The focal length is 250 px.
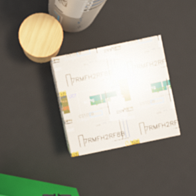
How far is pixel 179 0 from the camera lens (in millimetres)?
311

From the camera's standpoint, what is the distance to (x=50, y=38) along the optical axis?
0.787 feet

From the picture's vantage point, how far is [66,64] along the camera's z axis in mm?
247

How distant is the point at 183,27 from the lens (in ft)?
1.025

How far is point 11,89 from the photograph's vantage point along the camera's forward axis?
272mm

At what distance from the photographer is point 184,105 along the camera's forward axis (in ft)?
1.029

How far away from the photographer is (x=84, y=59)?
251 mm
